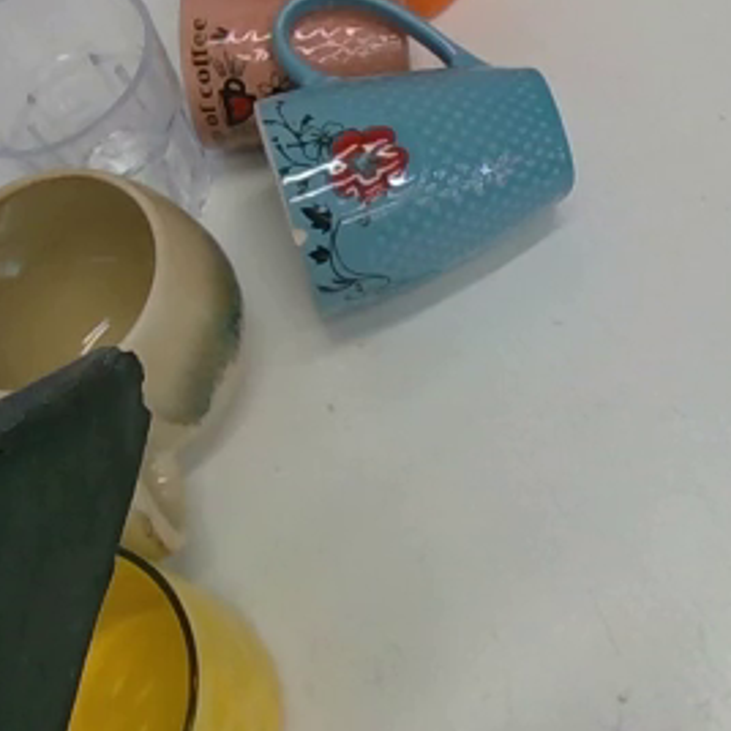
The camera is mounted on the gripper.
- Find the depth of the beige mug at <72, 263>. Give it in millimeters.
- Maybe 395 millimeters.
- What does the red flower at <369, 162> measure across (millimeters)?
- Around 25 millimeters, I'd say.
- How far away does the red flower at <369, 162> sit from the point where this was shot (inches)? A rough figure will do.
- Approximately 14 inches.
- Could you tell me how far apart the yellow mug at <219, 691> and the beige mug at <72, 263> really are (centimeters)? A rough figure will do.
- Roughly 17 centimeters in a straight line.
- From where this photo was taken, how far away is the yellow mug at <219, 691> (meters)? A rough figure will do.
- I'd estimate 0.29 meters.
